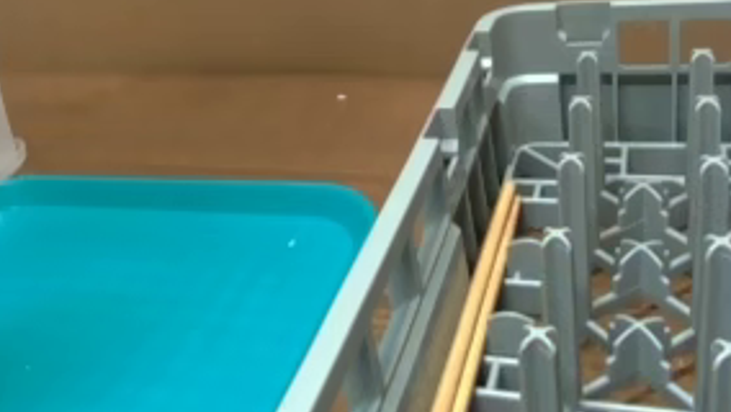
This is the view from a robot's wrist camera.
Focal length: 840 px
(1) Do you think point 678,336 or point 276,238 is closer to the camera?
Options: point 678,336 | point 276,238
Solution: point 678,336
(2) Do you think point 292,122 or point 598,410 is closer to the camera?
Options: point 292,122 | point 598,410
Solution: point 598,410
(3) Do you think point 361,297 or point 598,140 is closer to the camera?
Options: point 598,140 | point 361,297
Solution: point 361,297
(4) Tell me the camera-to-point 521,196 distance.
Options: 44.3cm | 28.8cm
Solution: 44.3cm
